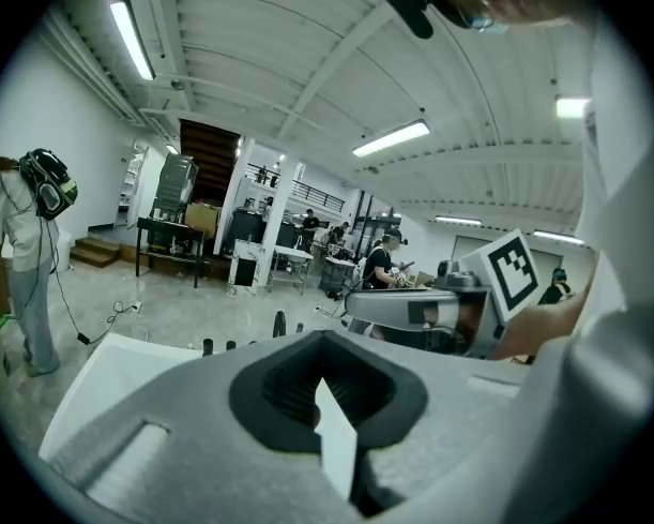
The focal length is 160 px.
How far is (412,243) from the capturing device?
633.4 cm

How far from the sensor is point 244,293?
241.6 cm

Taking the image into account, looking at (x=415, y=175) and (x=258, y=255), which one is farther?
(x=415, y=175)

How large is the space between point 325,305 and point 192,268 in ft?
8.432

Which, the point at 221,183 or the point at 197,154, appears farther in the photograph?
the point at 221,183

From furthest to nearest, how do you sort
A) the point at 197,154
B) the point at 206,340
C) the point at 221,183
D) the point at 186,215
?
the point at 221,183 → the point at 197,154 → the point at 186,215 → the point at 206,340

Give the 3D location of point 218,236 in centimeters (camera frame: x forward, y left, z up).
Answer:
(267.3, 202.4, 46.9)

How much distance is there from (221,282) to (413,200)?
17.147 feet

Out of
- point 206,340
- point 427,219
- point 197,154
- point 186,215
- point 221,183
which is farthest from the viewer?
point 427,219

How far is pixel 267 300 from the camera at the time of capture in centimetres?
257.1

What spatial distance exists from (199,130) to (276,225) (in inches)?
105.98

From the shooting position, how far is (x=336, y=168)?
331.3 centimetres

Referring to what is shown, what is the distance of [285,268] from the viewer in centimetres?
369.8

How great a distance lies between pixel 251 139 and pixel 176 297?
302.0 centimetres

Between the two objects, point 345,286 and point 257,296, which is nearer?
point 257,296

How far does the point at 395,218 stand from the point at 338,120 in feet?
19.896

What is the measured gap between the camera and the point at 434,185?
3033 mm

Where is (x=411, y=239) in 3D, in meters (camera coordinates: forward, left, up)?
(6.389, -3.586, 0.932)

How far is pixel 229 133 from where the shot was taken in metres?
2.429

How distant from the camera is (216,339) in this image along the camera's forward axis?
4.524ft

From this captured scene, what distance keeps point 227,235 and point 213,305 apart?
1.656m

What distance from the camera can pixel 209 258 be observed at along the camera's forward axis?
102.03 inches

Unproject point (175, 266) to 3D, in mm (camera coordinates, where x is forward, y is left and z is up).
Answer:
(2155, 2589, -100)
